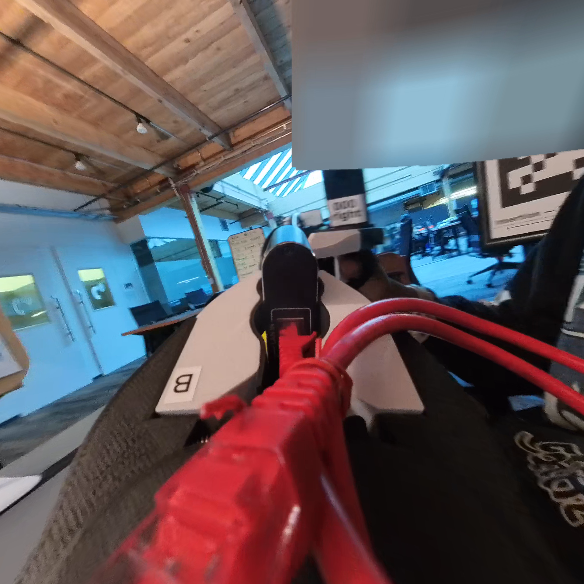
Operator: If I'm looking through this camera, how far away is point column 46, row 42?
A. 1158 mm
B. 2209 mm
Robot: B. 2209 mm
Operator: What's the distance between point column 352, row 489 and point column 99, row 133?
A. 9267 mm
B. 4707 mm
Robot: B. 4707 mm
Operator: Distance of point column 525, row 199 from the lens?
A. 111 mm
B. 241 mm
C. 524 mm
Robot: C. 524 mm
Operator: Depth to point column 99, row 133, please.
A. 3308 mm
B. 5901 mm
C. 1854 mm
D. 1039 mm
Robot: A. 3308 mm
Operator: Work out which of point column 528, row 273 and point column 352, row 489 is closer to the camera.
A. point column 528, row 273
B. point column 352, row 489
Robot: B. point column 352, row 489
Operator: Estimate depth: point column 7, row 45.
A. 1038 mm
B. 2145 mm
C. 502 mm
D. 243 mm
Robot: B. 2145 mm
